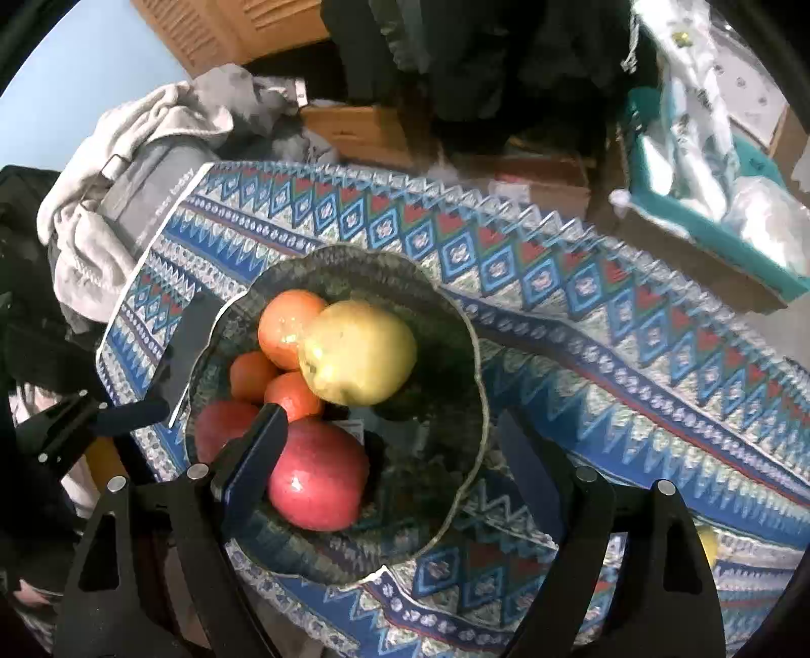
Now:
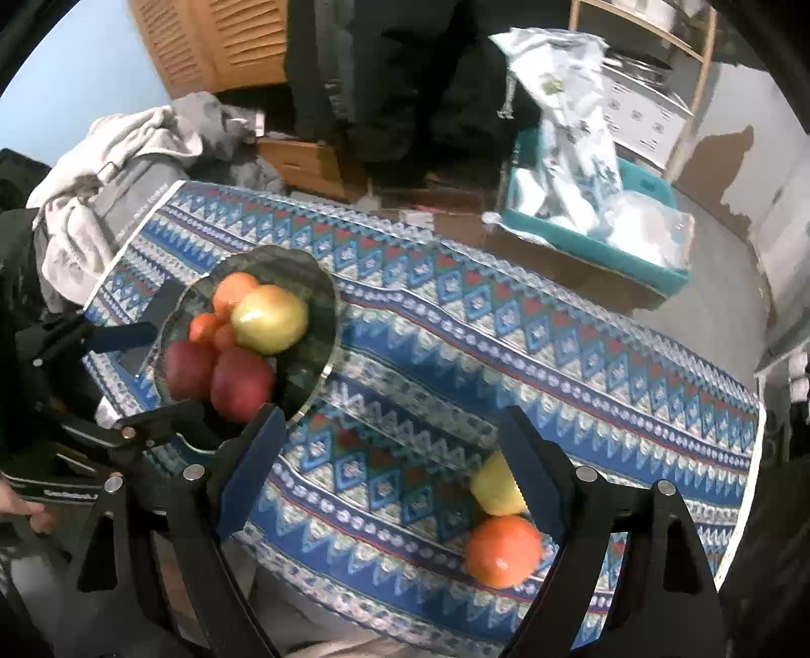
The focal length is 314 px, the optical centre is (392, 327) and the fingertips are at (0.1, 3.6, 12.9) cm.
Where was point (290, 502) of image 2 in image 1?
[397, 626]
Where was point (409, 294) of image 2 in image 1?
[573, 330]
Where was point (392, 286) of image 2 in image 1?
[541, 310]
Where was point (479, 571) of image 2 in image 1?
out of view
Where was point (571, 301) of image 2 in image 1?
[742, 334]
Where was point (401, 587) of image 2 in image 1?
out of view
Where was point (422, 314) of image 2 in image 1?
[592, 360]
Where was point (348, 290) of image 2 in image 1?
[469, 313]
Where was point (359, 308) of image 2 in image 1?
[493, 346]
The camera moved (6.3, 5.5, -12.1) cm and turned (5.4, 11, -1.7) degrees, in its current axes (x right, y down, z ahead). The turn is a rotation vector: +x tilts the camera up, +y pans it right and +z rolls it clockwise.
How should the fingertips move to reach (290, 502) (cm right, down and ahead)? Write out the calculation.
In image 1: (397, 626)
Lens distortion: too large to triangulate
Depth by eye ≈ 23.6 cm
Right of the camera ≈ -9.0 cm
Down from the camera ≈ 15.5 cm
Offset = (right, down, depth) - fingertips = (-9.0, 15.5, 23.6) - (0.1, 3.6, 12.9) = (-9.1, 11.9, 10.7) cm
Is that point where the fingertips would close? no
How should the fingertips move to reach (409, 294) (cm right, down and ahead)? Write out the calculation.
In image 1: (573, 330)
Lens distortion: too large to triangulate
Depth by eye ≈ 31.5 cm
Right of the camera = (x - centre x) · depth / focal length = (409 - 392) · 31.5 / 314 = 1.7 cm
Down from the camera = (y - centre y) · depth / focal length = (294 - 327) · 31.5 / 314 = -3.3 cm
Offset = (right, down, depth) - fingertips = (1.7, -3.3, 31.5) - (0.1, 3.6, 12.9) = (1.6, -6.9, 18.6) cm
Is that point where the fingertips would close? no
